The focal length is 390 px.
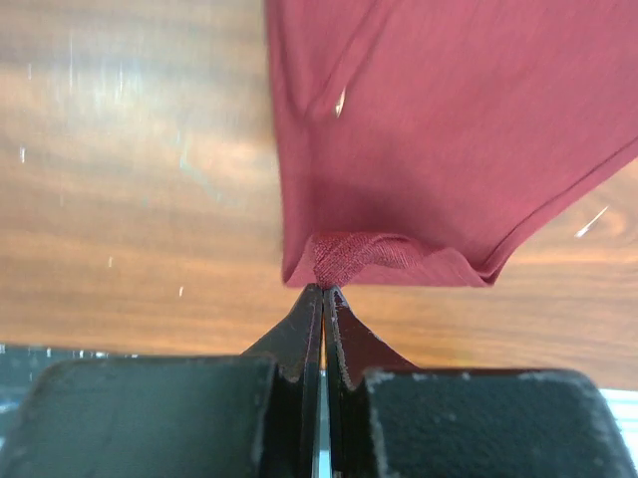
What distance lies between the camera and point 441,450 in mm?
29

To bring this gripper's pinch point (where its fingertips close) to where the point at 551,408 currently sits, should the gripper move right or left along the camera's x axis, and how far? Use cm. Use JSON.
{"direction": "right", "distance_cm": 2.0}

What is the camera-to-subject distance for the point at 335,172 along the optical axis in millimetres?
235

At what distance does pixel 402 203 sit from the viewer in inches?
9.92

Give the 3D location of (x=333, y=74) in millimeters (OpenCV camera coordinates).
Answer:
(3, -90, 206)

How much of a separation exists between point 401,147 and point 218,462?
22.2 cm

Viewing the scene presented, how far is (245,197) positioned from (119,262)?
0.098 m

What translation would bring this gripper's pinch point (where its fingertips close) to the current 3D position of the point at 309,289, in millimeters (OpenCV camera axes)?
(-5, -3, -12)

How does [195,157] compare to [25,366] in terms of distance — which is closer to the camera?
[195,157]

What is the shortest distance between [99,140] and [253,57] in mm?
97

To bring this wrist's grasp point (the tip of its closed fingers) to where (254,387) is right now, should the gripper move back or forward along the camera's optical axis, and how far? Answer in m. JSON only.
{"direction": "back", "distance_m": 0.116}

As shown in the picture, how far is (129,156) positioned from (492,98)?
0.685 feet

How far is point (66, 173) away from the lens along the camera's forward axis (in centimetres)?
22.2

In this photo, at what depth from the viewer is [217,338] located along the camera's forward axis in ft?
0.996

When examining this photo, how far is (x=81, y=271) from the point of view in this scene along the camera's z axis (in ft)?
0.848

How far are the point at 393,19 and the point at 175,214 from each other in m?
0.165

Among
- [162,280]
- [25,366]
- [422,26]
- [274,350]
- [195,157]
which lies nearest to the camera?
[274,350]

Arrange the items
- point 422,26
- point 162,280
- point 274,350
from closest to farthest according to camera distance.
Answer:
1. point 274,350
2. point 422,26
3. point 162,280

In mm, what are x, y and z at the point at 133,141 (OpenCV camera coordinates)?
(-108, -57, 216)

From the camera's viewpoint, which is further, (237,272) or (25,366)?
(25,366)

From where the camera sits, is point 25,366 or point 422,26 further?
point 25,366

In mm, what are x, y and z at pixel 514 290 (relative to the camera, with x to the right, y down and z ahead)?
(148, 35, 307)

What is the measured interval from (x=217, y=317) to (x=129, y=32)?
0.189 metres

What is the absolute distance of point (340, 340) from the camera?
0.090 metres

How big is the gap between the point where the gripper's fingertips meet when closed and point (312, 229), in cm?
10.4

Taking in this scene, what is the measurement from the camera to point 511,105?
0.224m

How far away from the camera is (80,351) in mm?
297
